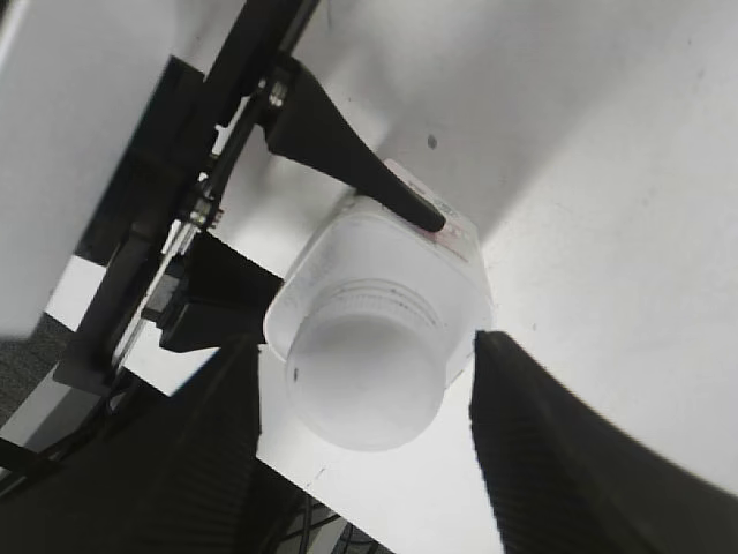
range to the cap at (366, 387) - 13.2 centimetres
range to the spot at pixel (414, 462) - 28.4 centimetres
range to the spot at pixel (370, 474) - 28.9 centimetres
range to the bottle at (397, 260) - 15.2 centimetres
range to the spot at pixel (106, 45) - 8.6 centimetres
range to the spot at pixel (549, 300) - 25.0 centimetres
